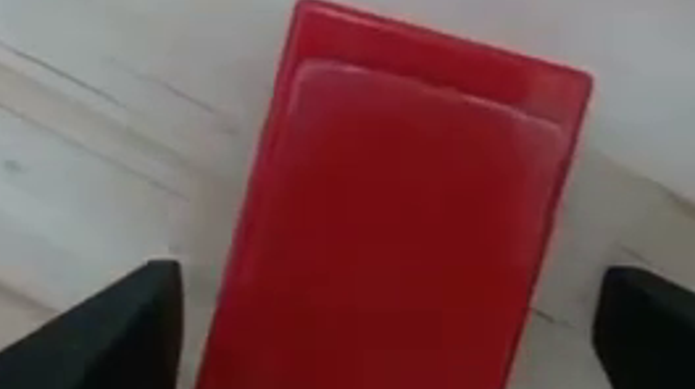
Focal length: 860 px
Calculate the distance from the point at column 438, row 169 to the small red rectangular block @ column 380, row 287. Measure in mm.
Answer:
13 mm
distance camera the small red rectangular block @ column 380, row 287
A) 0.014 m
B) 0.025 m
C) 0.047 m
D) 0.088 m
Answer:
D
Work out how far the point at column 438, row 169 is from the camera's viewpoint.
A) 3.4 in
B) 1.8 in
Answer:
A
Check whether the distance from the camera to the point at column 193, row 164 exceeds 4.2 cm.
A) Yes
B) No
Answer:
A
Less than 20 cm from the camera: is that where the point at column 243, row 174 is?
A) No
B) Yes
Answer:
B
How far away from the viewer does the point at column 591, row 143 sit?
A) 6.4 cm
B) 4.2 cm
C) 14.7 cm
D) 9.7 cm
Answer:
D
